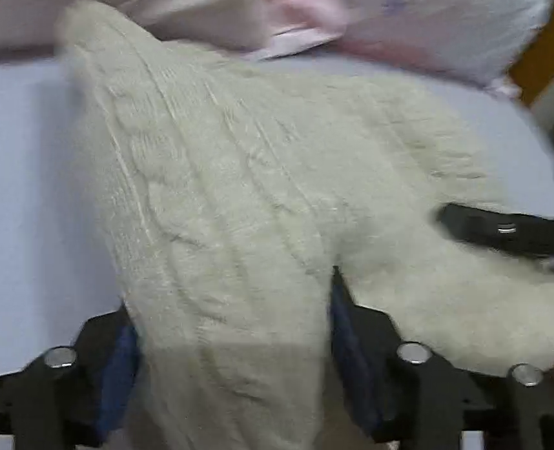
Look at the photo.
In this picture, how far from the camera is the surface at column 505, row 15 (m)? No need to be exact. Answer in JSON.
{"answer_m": 0.40}
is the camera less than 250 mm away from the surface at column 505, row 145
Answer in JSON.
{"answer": false}
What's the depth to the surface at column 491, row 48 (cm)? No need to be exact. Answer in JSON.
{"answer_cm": 46}
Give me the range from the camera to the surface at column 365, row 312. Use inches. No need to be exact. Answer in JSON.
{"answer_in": 4}
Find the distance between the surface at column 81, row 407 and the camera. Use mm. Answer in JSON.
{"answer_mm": 68}
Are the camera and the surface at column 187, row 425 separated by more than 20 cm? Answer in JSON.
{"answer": false}
